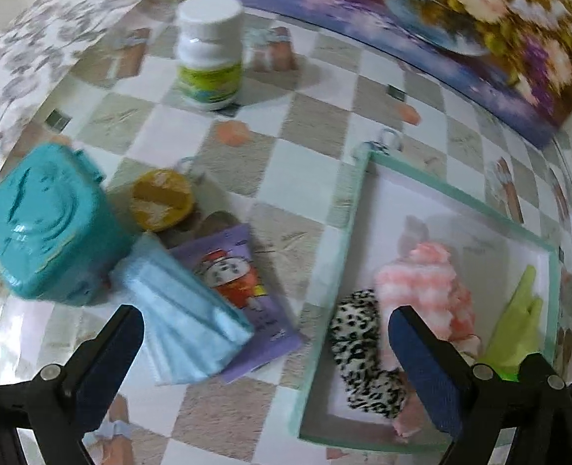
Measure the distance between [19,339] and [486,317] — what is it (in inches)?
16.62

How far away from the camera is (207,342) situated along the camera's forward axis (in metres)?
0.166

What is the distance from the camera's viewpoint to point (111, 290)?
196 millimetres

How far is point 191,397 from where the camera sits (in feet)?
0.604

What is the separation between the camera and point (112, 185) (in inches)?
8.67

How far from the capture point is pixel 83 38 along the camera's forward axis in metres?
0.269

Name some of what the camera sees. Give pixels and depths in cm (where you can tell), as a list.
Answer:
- teal-rimmed white tray [352,230]
- green label [211,82]: 22.2 cm
- pink-and-white fluffy cloth [424,284]: 19.7 cm
- teal box [53,225]: 12.0 cm
- purple packet [241,279]: 20.2 cm

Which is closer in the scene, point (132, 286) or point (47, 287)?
point (47, 287)

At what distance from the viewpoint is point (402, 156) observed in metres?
0.286

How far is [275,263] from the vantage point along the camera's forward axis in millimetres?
228

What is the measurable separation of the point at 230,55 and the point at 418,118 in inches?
8.78

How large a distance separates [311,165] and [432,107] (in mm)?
198

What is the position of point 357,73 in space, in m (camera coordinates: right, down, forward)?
(0.088, -0.185, 0.316)

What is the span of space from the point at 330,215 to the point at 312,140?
7.5 cm

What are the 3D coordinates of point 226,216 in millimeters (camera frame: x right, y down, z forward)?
(-46, -12, 232)

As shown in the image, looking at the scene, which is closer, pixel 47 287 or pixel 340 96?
pixel 47 287

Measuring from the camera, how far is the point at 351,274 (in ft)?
0.764

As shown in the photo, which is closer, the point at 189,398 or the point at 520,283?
the point at 189,398
